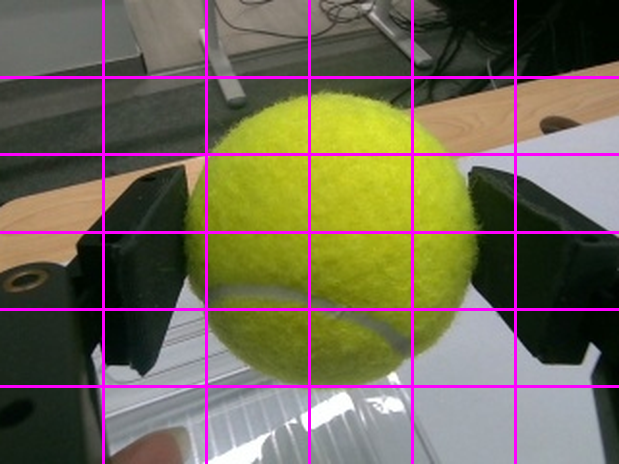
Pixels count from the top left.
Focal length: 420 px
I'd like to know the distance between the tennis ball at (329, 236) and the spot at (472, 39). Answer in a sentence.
I'd say 2.16 m.

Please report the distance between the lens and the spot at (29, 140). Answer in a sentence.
That's 1.35 m.

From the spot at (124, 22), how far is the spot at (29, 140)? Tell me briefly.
0.56 m

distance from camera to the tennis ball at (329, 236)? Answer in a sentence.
It's about 0.07 m away.

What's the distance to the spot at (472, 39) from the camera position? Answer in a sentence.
I'd say 1.90 m.

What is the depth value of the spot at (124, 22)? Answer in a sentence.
I'd say 1.53 m.

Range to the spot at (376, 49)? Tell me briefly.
About 1.81 m from the camera.

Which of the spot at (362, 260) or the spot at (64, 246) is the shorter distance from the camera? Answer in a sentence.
That's the spot at (362, 260).

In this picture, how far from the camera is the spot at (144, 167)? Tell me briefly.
About 1.30 m from the camera.

